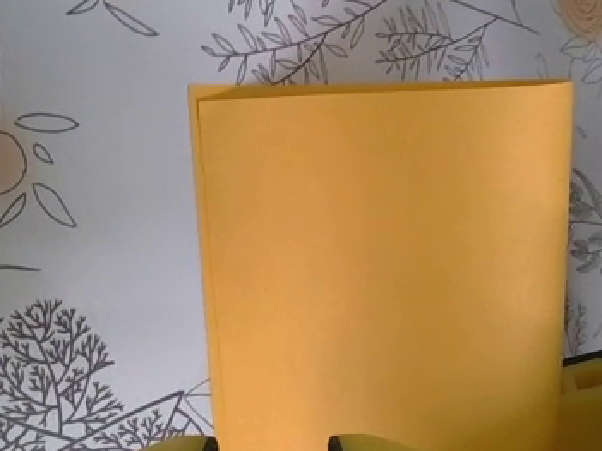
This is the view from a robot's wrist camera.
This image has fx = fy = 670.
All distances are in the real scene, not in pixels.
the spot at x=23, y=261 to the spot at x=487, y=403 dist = 99 mm
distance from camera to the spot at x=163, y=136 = 132 mm
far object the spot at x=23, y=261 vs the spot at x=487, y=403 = the spot at x=487, y=403
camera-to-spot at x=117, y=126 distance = 125 mm
